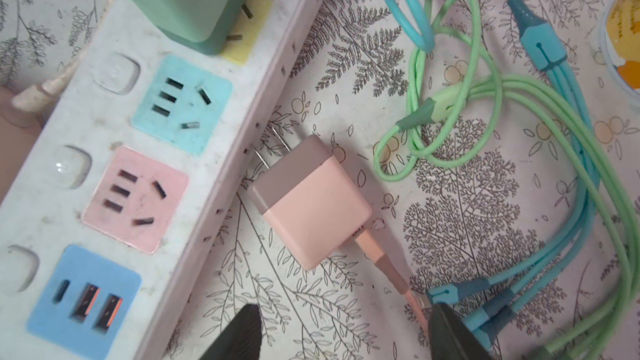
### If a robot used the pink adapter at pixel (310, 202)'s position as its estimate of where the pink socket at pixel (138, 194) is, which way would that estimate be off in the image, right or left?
right

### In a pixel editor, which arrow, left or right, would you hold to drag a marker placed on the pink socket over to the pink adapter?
right

